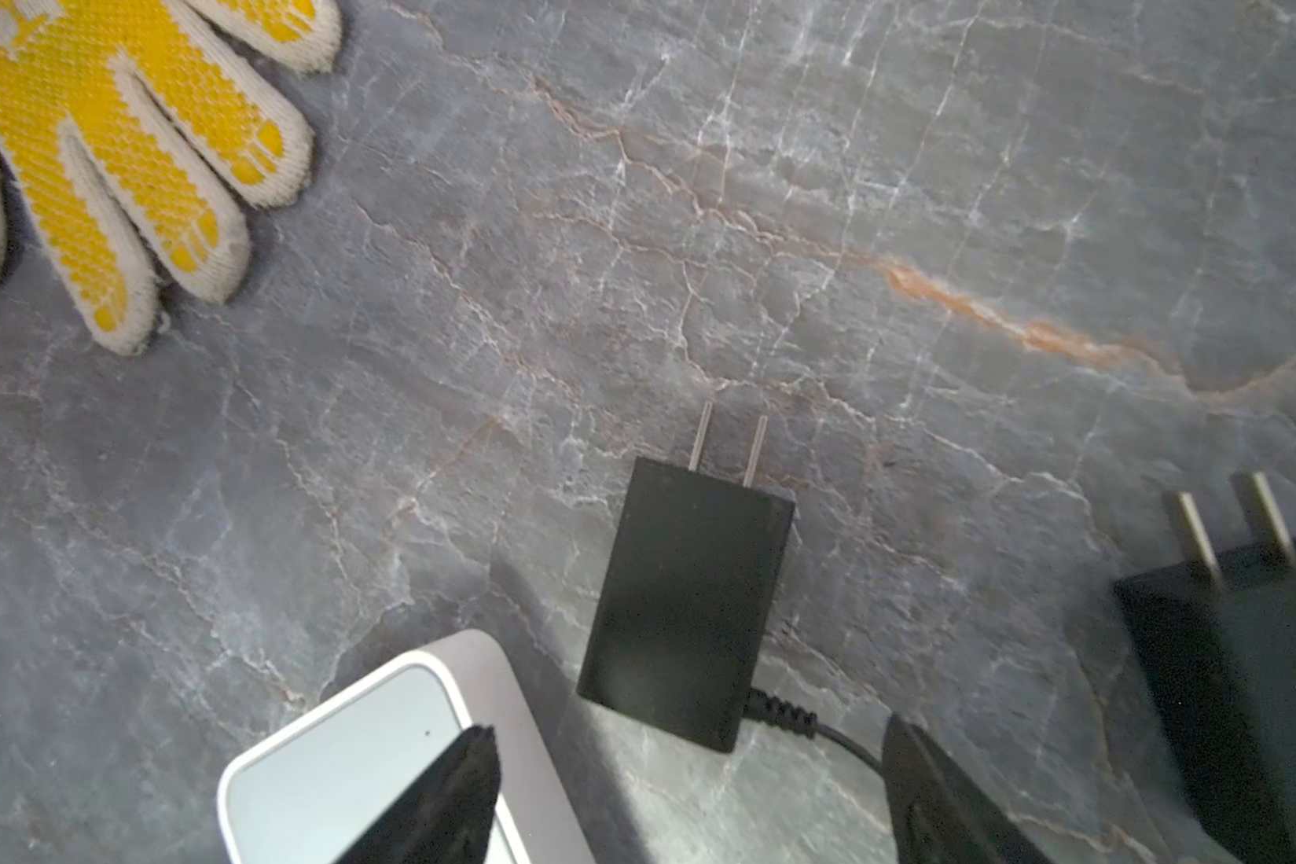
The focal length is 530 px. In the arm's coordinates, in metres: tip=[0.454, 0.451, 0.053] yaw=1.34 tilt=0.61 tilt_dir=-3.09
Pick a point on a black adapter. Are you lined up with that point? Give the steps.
Black adapter: at (686, 604)
Going straight down, the gripper lands at: (693, 733)
Gap right in the picture ≈ -0.001 m
Gap up in the picture ≈ 0.023 m
Picture right, in the arm's axes = (cos(yaw), sin(yaw)) = (cos(1.34), sin(1.34)) = (0.229, 0.973)
Picture up, in the arm's axes = (-sin(yaw), cos(yaw)) = (-0.973, 0.229)
Move = gap right × picture right + gap up × picture up = -0.001 × (0.229, 0.973) + 0.023 × (-0.973, 0.229) = (-0.023, 0.004) m
New position = tip + move = (0.454, 0.451) + (-0.023, 0.004) = (0.431, 0.455) m
Distance to move = √((-0.023)² + 0.004²) = 0.023 m
Lined up (within 0.02 m)? 0.023 ≥ 0.02, so no
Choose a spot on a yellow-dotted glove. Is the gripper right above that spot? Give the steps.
Yellow-dotted glove: at (106, 148)
Going straight down, the gripper lands at: (693, 733)
Gap right in the picture ≈ -0.196 m
Gap up in the picture ≈ 0.150 m
Picture right, in the arm's axes = (cos(yaw), sin(yaw)) = (cos(1.34), sin(1.34)) = (0.229, 0.973)
Picture up, in the arm's axes = (-sin(yaw), cos(yaw)) = (-0.973, 0.229)
Move = gap right × picture right + gap up × picture up = -0.196 × (0.229, 0.973) + 0.150 × (-0.973, 0.229) = (-0.191, -0.156) m
New position = tip + move = (0.454, 0.451) + (-0.191, -0.156) = (0.263, 0.295) m
Distance to move = √((-0.191)² + (-0.156)²) = 0.247 m
Lined up (within 0.02 m)? 0.247 ≥ 0.02, so no
